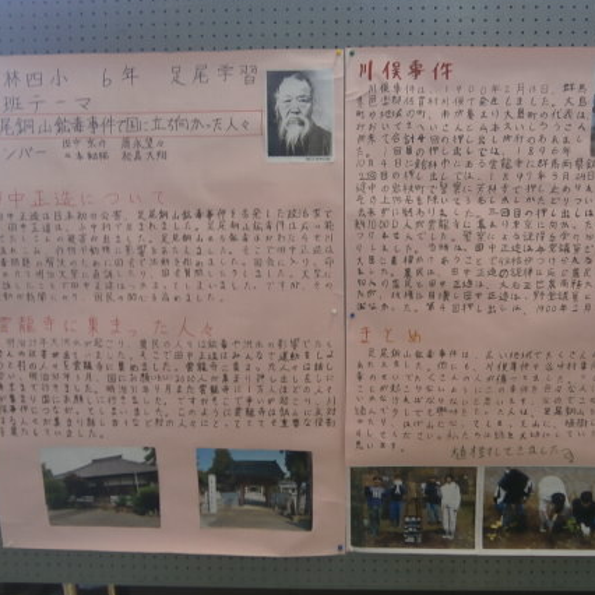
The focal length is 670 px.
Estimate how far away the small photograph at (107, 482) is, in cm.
150.4
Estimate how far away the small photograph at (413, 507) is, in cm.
148.2
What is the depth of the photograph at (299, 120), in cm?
138.3
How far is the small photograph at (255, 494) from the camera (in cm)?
149.1
